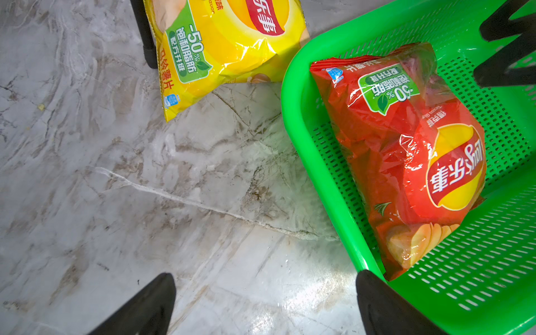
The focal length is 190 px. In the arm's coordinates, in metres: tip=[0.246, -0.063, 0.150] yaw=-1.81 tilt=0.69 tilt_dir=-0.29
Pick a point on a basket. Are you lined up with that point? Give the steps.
Basket: pixel (293, 115)
Where the gripper would land if lowered vertically: (260, 244)
Offset right in the image ≈ 0.027 m
Offset up in the image ≈ 0.108 m
Image right, in the arm's axes = (cos(yaw), sin(yaw)) = (cos(-1.81), sin(-1.81)) = (-0.237, -0.972)
Image up, in the arm's axes = (-sin(yaw), cos(yaw)) = (0.972, -0.237)
Move = offset right · image right + offset up · image up = 0.027 · (-0.237, -0.972) + 0.108 · (0.972, -0.237) = (0.099, -0.052) m
Target = tip + move = (0.246, -0.063) + (0.099, -0.052) = (0.345, -0.115) m
Distance to move = √(0.099² + (-0.052)²) = 0.112 m
Lined up (within 0.02 m)? 0.112 ≥ 0.02, so no
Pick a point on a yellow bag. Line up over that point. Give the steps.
Yellow bag: pixel (225, 43)
Where the gripper would land if lowered vertically: (260, 244)
Offset right in the image ≈ -0.035 m
Offset up in the image ≈ 0.188 m
Image right, in the arm's axes = (cos(yaw), sin(yaw)) = (cos(-1.81), sin(-1.81)) = (-0.237, -0.972)
Image up, in the arm's axes = (-sin(yaw), cos(yaw)) = (0.972, -0.237)
Move = offset right · image right + offset up · image up = -0.035 · (-0.237, -0.972) + 0.188 · (0.972, -0.237) = (0.191, -0.011) m
Target = tip + move = (0.246, -0.063) + (0.191, -0.011) = (0.437, -0.074) m
Distance to move = √(0.191² + (-0.011)²) = 0.191 m
Already lined up (within 0.02 m)? 0.191 ≥ 0.02, so no
